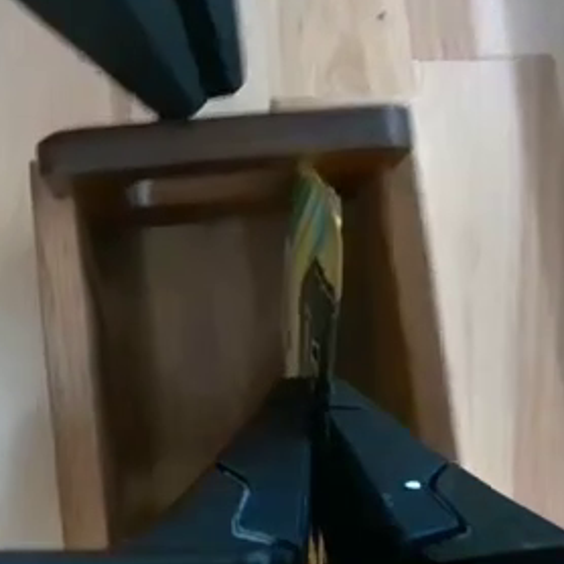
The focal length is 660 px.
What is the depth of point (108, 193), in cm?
12.8
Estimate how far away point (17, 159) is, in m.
0.178
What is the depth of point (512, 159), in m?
0.193
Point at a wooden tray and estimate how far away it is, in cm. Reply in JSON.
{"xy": [163, 195], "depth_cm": 13.2}
